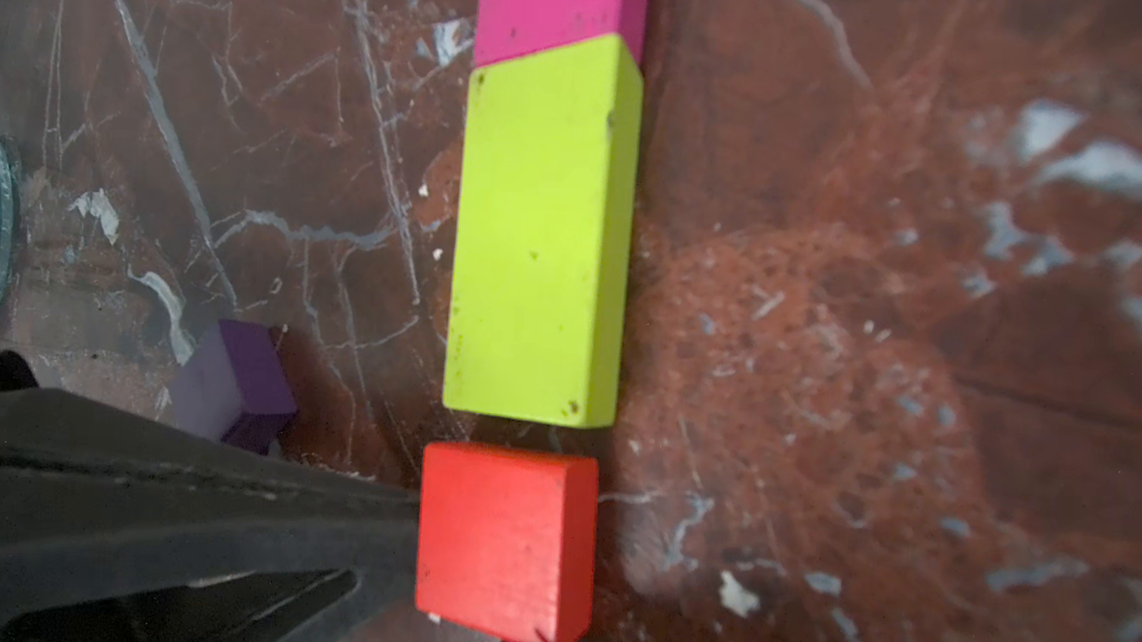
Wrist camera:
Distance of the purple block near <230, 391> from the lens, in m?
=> About 0.129m from the camera.
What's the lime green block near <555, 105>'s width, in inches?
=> Somewhere near 1.2in.
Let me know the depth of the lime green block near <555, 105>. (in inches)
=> It's roughly 3.3in from the lens.
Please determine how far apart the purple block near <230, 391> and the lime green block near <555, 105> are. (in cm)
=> Best guess: 10.3cm.
